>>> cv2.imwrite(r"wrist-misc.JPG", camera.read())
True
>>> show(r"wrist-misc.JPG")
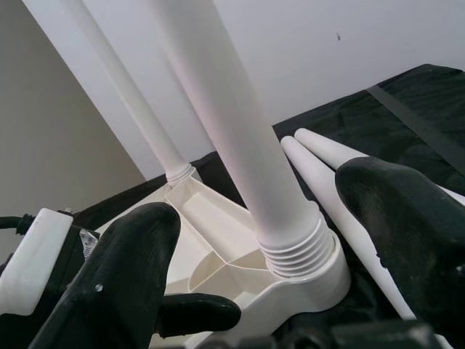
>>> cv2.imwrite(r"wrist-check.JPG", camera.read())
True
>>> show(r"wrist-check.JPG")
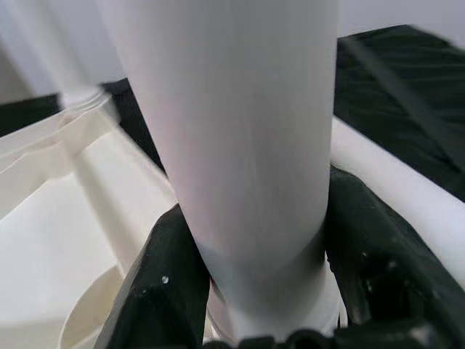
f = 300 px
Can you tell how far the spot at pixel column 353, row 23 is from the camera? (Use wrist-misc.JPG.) 21.0 inches
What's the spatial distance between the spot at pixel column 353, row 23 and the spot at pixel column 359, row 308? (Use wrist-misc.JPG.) 19.9 inches
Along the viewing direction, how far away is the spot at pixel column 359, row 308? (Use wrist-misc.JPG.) 8.1 inches
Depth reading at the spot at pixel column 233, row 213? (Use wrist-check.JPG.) 2.3 inches
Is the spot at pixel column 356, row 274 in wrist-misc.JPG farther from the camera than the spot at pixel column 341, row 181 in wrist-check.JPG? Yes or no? yes
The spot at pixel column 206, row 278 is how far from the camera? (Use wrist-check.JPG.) 2.9 inches
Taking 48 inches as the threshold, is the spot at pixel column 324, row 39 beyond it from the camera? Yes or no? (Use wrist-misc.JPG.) no
